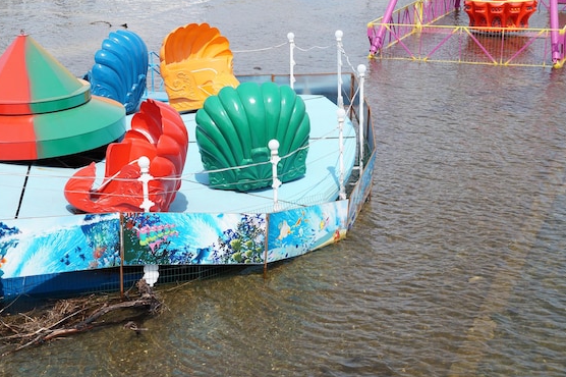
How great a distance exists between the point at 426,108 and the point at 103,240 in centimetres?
1424

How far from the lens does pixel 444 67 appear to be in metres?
29.7

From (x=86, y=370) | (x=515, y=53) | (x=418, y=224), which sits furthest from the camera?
(x=515, y=53)

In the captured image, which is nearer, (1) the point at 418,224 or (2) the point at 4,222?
(2) the point at 4,222

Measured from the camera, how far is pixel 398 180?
18661mm

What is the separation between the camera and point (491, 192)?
17906 millimetres

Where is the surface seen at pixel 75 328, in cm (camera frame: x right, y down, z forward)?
(-321, 217, 1228)

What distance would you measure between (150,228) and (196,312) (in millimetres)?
1580

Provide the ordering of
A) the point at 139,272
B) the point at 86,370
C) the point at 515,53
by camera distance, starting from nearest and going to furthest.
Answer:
the point at 86,370
the point at 139,272
the point at 515,53

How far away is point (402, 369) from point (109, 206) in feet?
18.7

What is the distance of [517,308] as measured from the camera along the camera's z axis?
1320 centimetres

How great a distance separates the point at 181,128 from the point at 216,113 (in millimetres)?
997

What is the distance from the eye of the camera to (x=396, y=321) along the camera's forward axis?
12808 millimetres

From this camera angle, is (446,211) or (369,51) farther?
(369,51)

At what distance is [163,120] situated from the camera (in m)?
14.2

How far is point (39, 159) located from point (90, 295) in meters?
4.09

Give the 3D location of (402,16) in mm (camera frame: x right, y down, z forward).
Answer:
(5495, -7881, 36507)

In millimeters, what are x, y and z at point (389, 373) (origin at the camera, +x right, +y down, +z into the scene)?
(1538, 2671, 11509)

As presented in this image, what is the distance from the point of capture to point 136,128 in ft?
52.6

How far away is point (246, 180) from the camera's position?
52.0 ft

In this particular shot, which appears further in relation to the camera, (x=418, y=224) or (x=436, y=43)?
(x=436, y=43)

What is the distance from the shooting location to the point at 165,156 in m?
14.0

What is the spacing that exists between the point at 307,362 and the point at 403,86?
17.2 m
